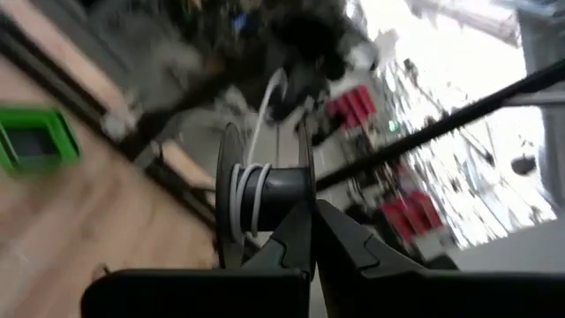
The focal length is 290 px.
**Estimate the distance between the camera and point (x=119, y=104).
1) 1.14 m
2) 0.75 m**
2

**does the spool at (x=266, y=199) sit closer to the lens than point (x=302, y=251) does
1) Yes
2) No**
2

**How much farther from the camera is point (x=463, y=162) than point (x=144, y=121)?
1) 3.11 m
2) 6.56 m**
1

**Point (x=427, y=102) nearer to the lens than point (x=518, y=155)?
1) No
2) Yes**
1

**So how far away from us is point (x=485, y=190) in this picture?
1) 3.60 m
2) 7.48 m**
1

**Now find how far point (x=518, y=155) is from the spool at (x=266, y=199).
1) 4.35 m
2) 8.67 m**
1

